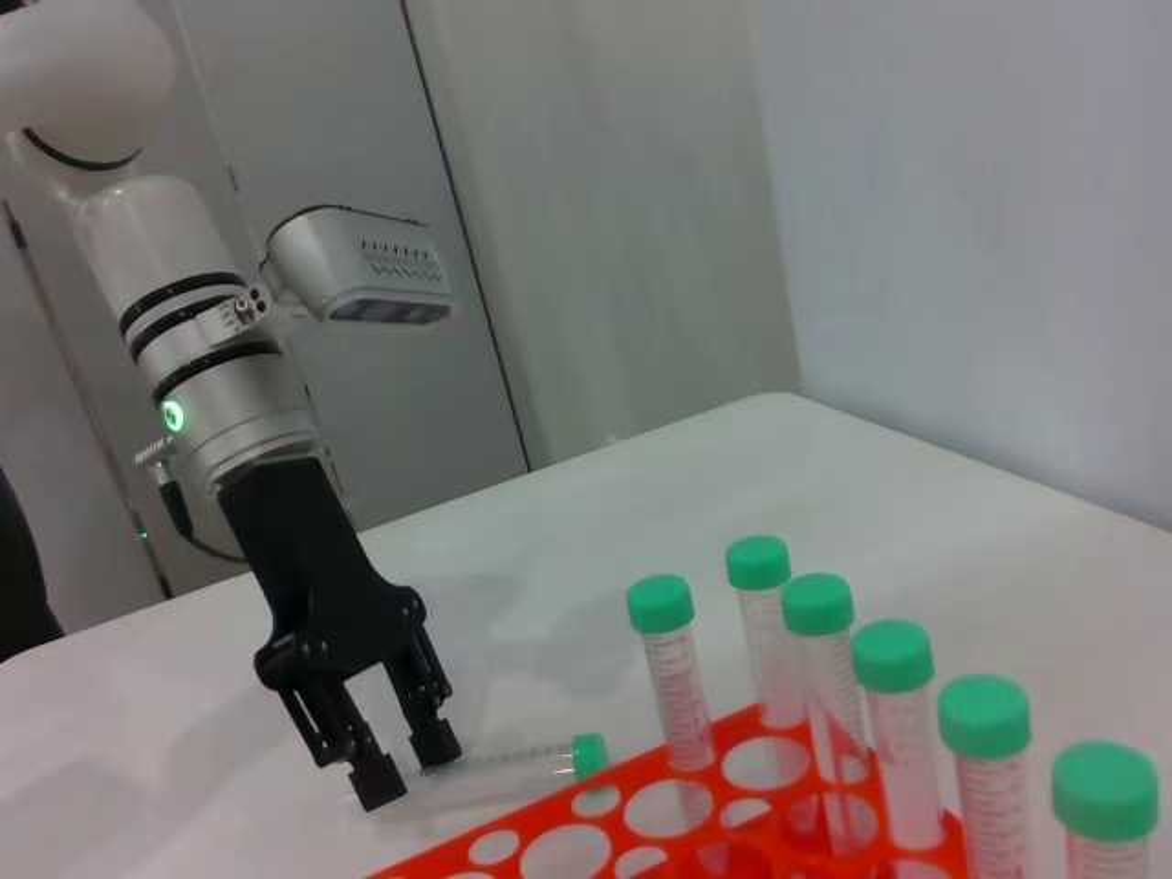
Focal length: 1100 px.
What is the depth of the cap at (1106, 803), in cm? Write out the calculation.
Actual span ≈ 2.2 cm
Edges: (1106, 742), (1106, 843)
Span in the image = 843 − 742 = 101 px
Depth = focal length × actual span ÷ span in the image = 1100 × 2.2 ÷ 101 = 24.0 cm
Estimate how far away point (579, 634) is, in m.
0.603
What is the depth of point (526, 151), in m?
1.691
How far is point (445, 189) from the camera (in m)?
2.058
